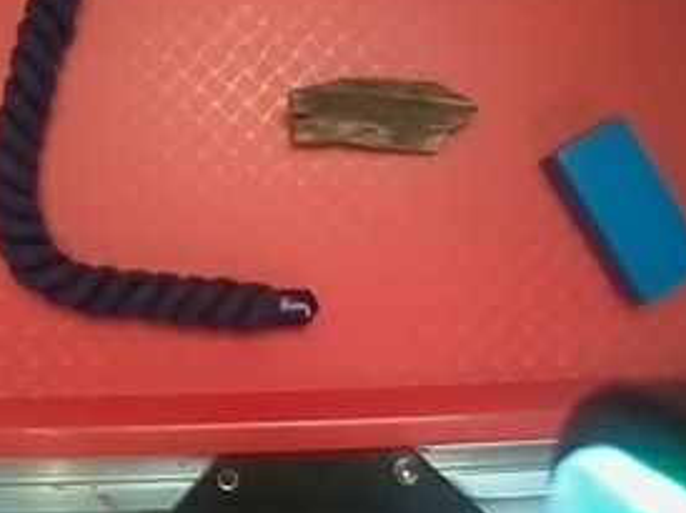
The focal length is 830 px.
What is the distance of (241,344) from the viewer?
10.81 inches

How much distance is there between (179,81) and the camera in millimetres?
275

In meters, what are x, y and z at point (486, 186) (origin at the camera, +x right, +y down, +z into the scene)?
(0.049, -0.024, 0.286)

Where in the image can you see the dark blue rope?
(36, 141)

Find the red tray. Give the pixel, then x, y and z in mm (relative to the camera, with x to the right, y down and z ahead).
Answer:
[251,411], at (-29, 50, 268)

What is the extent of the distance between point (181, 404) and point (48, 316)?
5.3 centimetres

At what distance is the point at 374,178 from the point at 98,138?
0.094 metres

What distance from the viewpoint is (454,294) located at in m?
0.283

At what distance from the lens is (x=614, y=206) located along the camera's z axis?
28.2 cm

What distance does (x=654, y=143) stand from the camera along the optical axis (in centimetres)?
29.3

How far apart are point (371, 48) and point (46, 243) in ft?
0.418

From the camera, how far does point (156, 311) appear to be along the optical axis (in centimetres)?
26.2

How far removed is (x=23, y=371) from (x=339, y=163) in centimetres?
12.6

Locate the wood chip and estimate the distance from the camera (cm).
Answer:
[379,118], 27.1 cm

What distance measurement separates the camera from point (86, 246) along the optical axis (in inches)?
10.63

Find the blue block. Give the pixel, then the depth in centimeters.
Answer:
(624, 208), 28.2 centimeters

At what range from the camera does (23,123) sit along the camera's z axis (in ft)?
0.844

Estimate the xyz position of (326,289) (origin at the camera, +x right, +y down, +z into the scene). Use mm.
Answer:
(-5, 11, 278)
